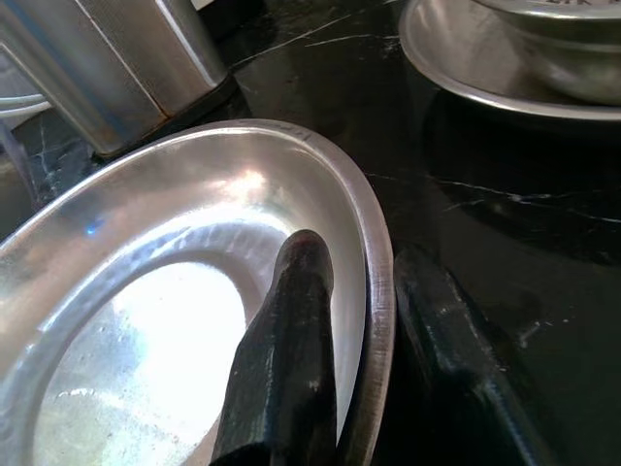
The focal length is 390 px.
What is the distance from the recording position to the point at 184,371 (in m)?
0.137

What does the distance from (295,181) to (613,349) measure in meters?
0.111

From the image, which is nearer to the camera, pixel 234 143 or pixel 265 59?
pixel 234 143

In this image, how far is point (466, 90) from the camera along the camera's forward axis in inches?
5.13

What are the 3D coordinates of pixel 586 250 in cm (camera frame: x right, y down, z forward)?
(8.1, 0.6, 11.4)

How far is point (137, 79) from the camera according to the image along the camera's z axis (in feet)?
0.814

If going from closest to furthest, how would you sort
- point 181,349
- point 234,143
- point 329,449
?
point 329,449 → point 181,349 → point 234,143

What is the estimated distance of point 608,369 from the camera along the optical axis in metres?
0.094

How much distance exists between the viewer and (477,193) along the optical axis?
14.2 cm

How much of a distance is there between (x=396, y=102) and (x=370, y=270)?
13.4 cm

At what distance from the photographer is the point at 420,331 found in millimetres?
69

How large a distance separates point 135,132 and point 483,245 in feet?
0.781

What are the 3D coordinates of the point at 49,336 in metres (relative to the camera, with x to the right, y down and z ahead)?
(-0.122, 0.049, 0.180)

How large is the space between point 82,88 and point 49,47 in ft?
0.089

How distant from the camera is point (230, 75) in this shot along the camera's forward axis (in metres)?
0.281

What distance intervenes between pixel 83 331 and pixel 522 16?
209mm

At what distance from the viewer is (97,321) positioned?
0.177 m

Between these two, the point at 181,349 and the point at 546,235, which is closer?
the point at 546,235

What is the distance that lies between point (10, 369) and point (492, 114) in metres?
0.224

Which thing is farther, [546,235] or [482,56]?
[482,56]

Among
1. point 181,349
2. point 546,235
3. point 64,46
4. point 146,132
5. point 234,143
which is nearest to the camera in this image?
point 546,235

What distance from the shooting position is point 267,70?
28.8cm

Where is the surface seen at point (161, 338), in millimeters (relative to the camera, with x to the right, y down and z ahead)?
(-58, 42, 152)
